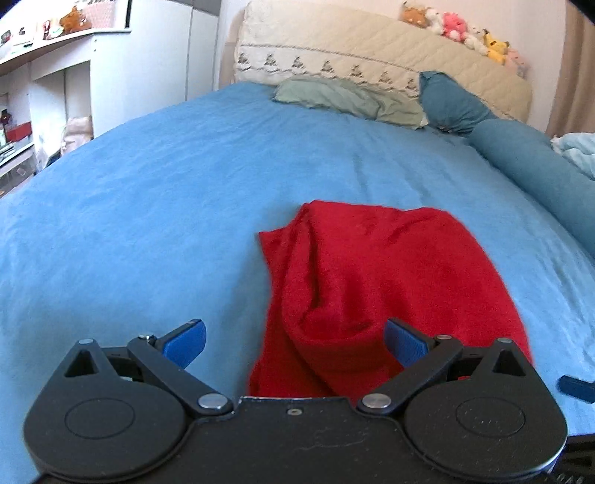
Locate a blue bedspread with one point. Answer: (149,209)
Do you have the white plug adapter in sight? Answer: no
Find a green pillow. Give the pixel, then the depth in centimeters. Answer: (346,97), 96.1 centimeters
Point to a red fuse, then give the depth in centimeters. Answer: not in frame
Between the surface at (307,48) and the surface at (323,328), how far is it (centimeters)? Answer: 154.7
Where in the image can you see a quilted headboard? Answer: (372,52)
